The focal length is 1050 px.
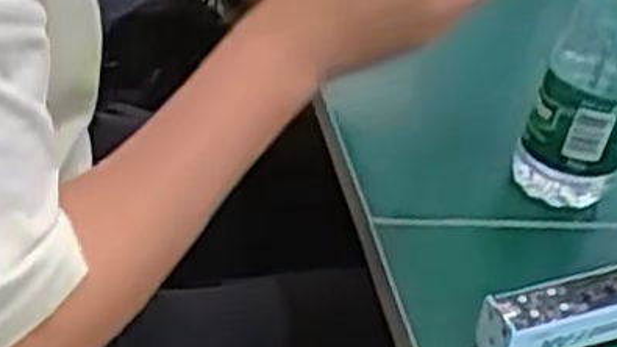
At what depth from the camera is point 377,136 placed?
1004 mm

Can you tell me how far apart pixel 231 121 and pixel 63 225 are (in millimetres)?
102

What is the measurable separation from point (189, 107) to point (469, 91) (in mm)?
514

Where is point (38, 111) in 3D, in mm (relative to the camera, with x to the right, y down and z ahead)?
(-121, -28, 464)

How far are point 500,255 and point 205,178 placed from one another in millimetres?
214

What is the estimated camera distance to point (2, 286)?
0.447 metres

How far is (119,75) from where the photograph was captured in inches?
47.86

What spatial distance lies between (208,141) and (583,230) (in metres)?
0.270

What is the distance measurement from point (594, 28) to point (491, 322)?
0.220 m

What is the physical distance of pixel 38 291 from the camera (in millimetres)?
457

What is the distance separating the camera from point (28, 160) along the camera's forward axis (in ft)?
1.523

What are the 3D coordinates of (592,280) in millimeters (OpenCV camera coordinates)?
(146, 57, 568)

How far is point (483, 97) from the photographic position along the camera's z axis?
1.018 meters

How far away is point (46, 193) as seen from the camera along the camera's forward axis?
473 mm

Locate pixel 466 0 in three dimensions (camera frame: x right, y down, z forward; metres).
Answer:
(0.087, -0.097, 0.623)

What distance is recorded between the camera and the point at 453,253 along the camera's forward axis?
0.652 meters

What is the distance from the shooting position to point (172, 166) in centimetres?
53.5
